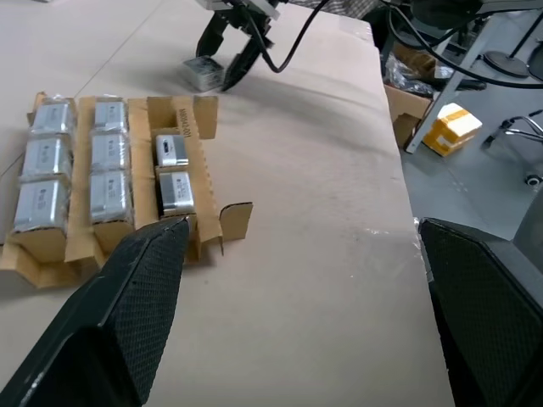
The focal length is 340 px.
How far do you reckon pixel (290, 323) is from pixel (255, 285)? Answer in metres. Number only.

0.041

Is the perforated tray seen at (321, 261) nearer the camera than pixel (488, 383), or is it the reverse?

not in view

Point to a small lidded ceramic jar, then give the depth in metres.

small lidded ceramic jar not found

